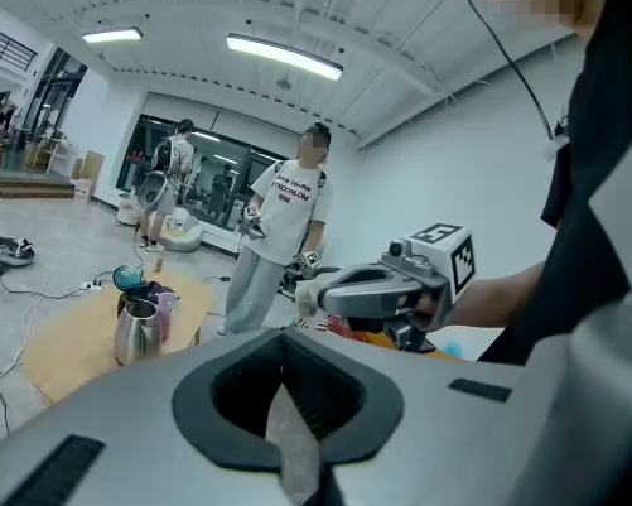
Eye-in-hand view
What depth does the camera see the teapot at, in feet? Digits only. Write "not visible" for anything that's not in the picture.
1.2
